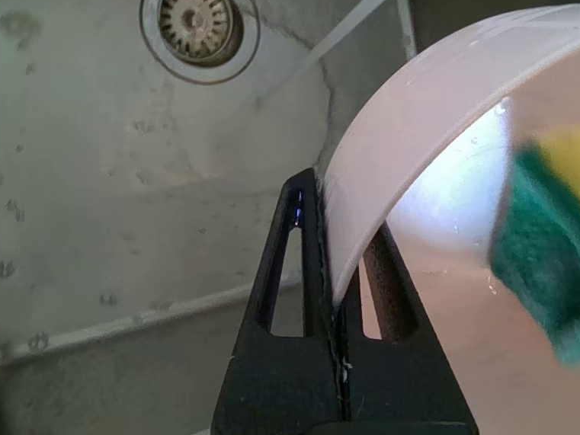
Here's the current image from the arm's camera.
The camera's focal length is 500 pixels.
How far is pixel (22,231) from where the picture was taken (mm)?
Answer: Approx. 416 millimeters
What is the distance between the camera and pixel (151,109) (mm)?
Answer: Approx. 462 millimeters
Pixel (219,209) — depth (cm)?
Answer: Approx. 49 centimeters
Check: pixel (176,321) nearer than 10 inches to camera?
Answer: No
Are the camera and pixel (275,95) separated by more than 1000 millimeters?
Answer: No
